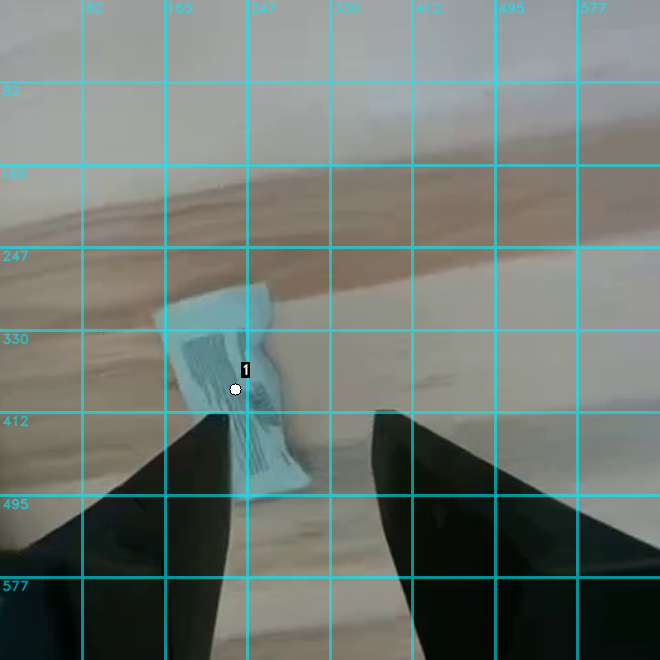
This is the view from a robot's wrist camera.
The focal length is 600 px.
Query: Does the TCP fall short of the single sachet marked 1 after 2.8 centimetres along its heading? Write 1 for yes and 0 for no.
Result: 1
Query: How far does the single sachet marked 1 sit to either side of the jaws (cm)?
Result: 1.6 centimetres to the left
